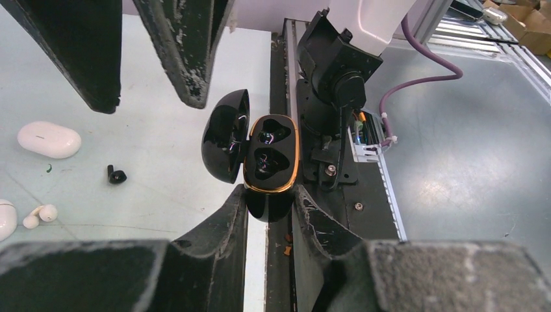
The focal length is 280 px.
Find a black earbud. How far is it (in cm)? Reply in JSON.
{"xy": [117, 176], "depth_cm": 31.4}
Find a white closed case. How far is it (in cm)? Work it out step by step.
Position in the image: (49, 139)
Edges: (44, 155), (54, 123)
Size in pixels = sqrt((54 - 44)^2 + (155 - 123)^2) = 34 px
Physical size ≈ 3.9 cm
Depth = focal length * physical size / size in pixels = 280 * 3.9 / 34 = 32.1 cm
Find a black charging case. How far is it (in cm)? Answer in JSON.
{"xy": [269, 156], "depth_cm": 12.5}
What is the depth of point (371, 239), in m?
0.311
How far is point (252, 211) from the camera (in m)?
0.122
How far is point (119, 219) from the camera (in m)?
0.292
